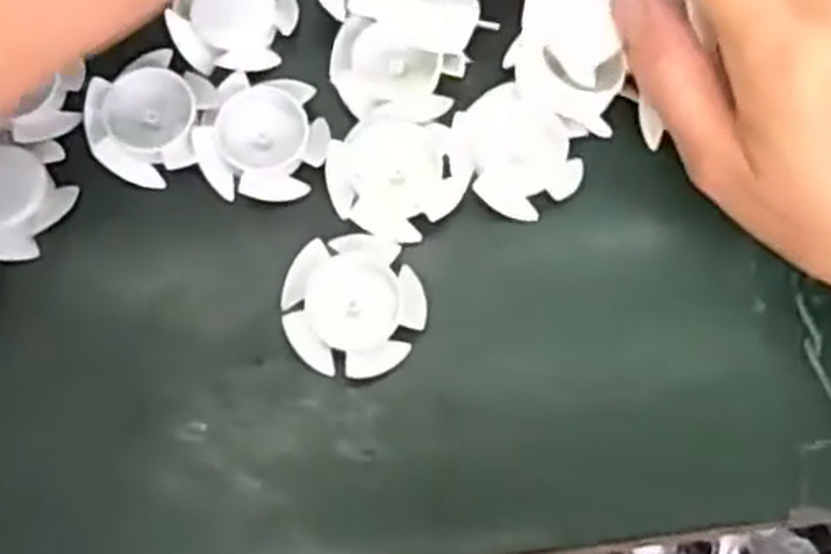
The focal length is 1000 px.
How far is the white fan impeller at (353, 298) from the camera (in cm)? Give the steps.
Edges: (280, 306), (427, 306)
True size ≈ 4.3 cm
Size in the image = 427 - 280 = 147 px
Depth = focal length × true size / size in the image = 1000 × 4.3 / 147 = 29.3 cm
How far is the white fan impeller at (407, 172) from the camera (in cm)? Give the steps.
Edges: (324, 170), (472, 170)
True size ≈ 4.5 cm
Size in the image = 472 - 324 = 148 px
Depth = focal length × true size / size in the image = 1000 × 4.5 / 148 = 30.4 cm
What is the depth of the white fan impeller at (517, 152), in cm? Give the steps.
Edges: (485, 93), (562, 201)
True size ≈ 4.1 cm
Size in the image = √((562 - 485)² + (201 - 93)²) = 133 px
Depth = focal length × true size / size in the image = 1000 × 4.1 / 133 = 30.8 cm
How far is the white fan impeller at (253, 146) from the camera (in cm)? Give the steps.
Edges: (191, 138), (330, 138)
True size ≈ 4.3 cm
Size in the image = 330 - 191 = 139 px
Depth = focal length × true size / size in the image = 1000 × 4.3 / 139 = 30.9 cm
